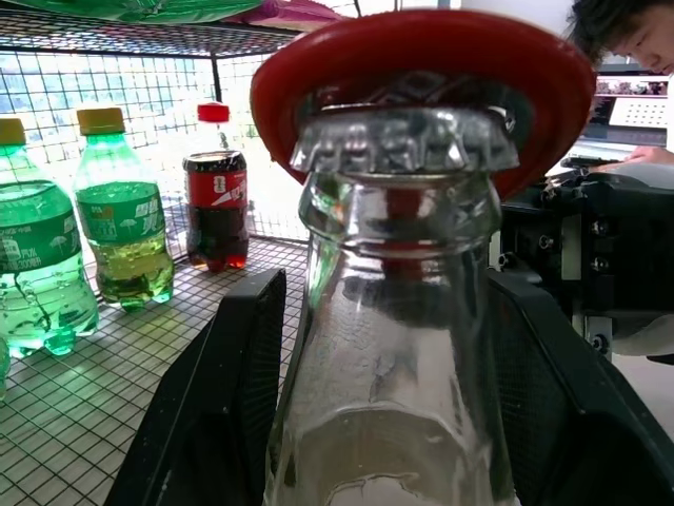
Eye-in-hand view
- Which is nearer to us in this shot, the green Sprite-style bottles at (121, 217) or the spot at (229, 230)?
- The green Sprite-style bottles at (121, 217), by the look of it.
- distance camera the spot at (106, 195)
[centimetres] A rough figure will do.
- I'd say 30 cm.
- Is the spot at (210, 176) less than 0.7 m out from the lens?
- Yes
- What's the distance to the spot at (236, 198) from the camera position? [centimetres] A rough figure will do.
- About 40 cm from the camera.
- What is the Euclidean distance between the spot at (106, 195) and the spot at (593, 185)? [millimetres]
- The distance is about 306 mm.
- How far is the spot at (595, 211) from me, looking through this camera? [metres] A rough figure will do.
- Approximately 0.13 m.
